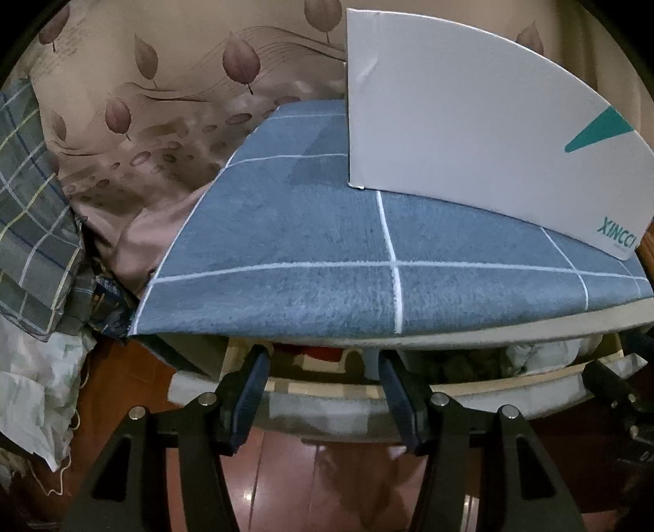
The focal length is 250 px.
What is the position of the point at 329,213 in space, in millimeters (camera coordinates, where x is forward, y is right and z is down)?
(115, 3, -32)

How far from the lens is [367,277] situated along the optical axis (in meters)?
0.09

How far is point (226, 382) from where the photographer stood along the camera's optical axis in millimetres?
84

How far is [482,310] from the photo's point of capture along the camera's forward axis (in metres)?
0.08

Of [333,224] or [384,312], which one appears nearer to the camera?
[384,312]

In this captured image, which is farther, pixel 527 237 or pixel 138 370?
pixel 138 370

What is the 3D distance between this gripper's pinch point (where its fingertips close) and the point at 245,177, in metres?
0.11

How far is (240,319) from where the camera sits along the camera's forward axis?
3.24 inches

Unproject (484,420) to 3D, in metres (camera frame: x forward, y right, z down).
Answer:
(0.062, 0.055, 0.047)

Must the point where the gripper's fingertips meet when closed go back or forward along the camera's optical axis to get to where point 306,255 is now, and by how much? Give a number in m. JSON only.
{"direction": "back", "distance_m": 0.031}

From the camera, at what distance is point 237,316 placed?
0.272 feet

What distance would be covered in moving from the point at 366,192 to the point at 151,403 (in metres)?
0.62

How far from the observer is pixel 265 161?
15.6 centimetres

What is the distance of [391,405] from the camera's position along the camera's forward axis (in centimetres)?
9.3

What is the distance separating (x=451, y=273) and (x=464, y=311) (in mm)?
16

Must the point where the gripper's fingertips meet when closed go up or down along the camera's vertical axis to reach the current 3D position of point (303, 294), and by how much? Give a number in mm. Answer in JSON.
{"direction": "up", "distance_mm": 30}

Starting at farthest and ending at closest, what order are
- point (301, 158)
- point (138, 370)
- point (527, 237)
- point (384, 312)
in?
point (138, 370), point (301, 158), point (527, 237), point (384, 312)

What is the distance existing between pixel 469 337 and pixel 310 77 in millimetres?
416

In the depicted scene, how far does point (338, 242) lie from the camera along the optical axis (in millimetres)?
103

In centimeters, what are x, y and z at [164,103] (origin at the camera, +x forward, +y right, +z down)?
(28.5, -27.3, -30.4)

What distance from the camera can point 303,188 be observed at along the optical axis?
131mm

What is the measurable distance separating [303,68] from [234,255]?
37.1cm

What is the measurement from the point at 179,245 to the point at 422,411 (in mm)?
125

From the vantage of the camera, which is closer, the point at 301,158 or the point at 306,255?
the point at 306,255

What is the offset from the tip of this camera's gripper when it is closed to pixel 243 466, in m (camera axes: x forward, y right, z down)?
(0.197, -0.136, 0.282)

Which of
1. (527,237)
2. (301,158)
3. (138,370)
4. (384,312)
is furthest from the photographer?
(138,370)

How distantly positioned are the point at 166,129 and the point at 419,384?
1.709 ft
